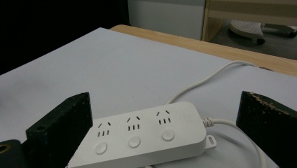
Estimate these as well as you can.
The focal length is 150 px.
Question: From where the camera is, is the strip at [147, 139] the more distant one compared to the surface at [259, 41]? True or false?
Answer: false

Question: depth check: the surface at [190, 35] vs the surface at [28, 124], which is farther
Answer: surface at [190, 35]

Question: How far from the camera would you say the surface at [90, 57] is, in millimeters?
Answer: 426

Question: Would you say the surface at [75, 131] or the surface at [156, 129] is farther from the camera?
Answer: surface at [156, 129]

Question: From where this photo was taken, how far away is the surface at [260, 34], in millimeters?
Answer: 1451

